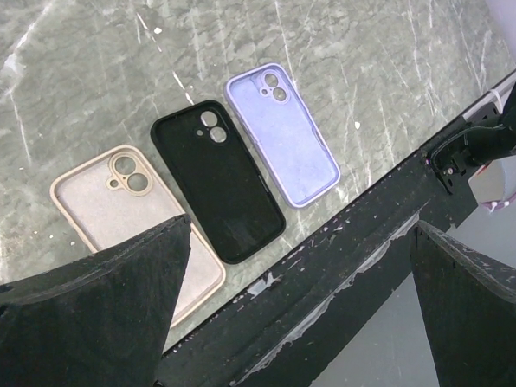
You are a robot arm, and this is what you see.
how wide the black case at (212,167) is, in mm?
I'd say 76 mm.

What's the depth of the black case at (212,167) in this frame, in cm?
Its depth is about 35.8 cm.

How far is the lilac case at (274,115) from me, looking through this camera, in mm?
405 mm from the camera.

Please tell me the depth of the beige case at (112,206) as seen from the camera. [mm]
Looks like 312 mm.

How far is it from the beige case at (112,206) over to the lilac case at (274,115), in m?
approx 0.181 m

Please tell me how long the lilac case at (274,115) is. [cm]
About 15.4 cm.

